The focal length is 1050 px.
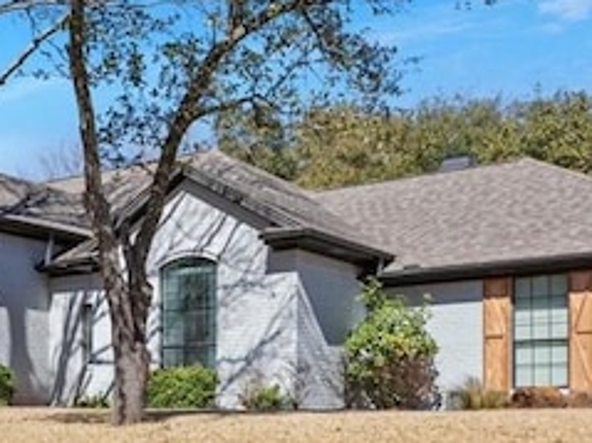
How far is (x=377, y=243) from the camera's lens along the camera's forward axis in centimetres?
2045

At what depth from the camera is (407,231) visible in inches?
826

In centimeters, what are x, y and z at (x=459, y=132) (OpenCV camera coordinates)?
(641, -348, 4494)

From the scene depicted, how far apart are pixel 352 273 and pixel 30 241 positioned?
6.44 meters

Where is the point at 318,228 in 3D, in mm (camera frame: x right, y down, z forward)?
(349, 144, 18186)

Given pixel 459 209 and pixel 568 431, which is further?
pixel 459 209

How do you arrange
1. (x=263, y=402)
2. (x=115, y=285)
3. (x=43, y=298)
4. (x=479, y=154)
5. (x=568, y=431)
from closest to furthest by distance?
(x=568, y=431) < (x=115, y=285) < (x=263, y=402) < (x=43, y=298) < (x=479, y=154)

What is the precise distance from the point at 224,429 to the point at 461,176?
41.3 ft

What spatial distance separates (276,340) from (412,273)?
2.90m

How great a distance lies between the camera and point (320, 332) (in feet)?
60.0

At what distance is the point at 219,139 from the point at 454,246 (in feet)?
19.9

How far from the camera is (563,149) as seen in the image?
36163 millimetres

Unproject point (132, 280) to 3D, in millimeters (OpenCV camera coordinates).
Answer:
(-2146, 774, 13769)

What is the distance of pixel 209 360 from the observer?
18635 millimetres

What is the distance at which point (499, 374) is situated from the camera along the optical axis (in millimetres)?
18454

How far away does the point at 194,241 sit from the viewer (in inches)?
755

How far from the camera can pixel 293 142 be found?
15610mm

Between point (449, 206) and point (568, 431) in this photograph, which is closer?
point (568, 431)

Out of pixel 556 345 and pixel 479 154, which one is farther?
pixel 479 154

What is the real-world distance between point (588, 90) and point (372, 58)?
24.6m

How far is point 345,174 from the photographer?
40.4 m

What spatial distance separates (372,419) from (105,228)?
13.4ft

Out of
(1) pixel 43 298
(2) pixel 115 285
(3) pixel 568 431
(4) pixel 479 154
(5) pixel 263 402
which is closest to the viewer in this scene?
(3) pixel 568 431
